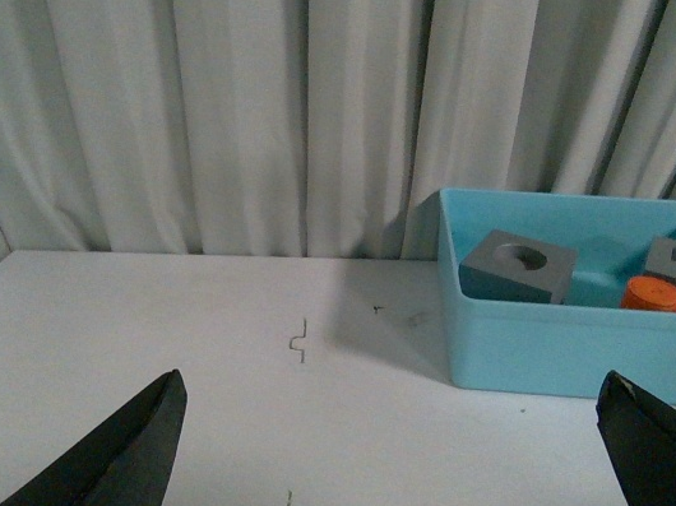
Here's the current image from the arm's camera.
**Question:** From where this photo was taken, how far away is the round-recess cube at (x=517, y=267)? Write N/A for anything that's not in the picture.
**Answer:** 19.3 inches

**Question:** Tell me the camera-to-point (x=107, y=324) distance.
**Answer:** 21.1 inches

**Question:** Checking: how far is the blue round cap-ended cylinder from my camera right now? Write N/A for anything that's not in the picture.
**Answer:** N/A

